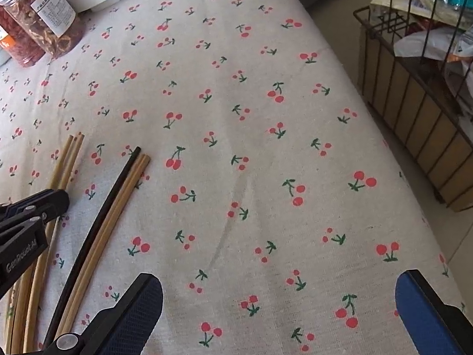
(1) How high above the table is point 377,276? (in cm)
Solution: 0.0
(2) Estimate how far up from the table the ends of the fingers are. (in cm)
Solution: 5.0
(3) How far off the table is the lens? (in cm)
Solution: 18.2
